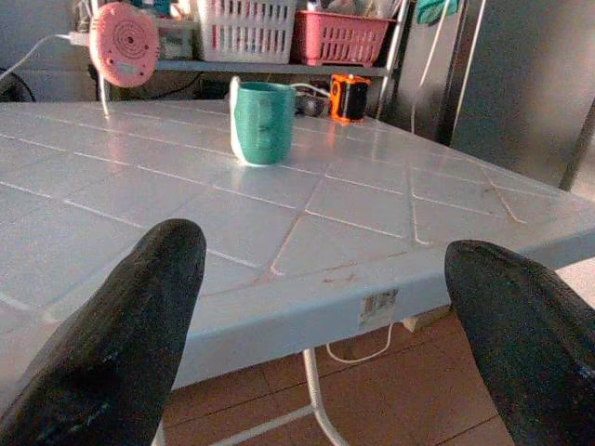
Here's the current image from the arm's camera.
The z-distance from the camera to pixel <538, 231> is 14.8 inches.
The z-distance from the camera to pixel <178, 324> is 3.3 inches.
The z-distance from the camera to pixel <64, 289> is 9.6 inches.
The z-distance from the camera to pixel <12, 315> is 8.7 inches.
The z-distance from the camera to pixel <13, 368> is 7.4 inches.
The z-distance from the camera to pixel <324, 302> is 10.0 inches.
